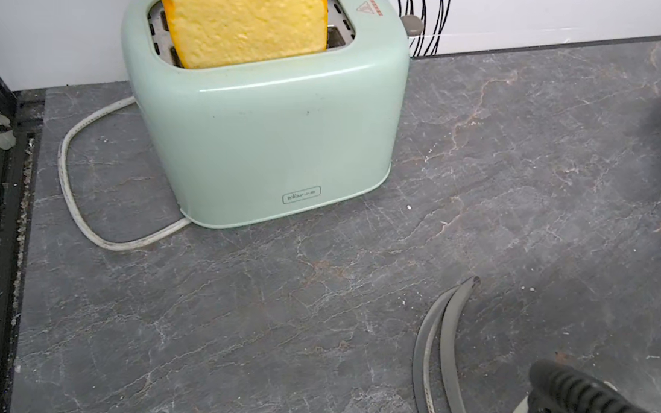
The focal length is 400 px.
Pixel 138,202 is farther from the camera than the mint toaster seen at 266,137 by 10.3 cm.
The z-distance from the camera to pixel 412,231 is 43.7 cm.
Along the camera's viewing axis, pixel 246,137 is 33.8 cm out.
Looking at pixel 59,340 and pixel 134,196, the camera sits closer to pixel 59,340.
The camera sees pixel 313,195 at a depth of 41.2 cm.
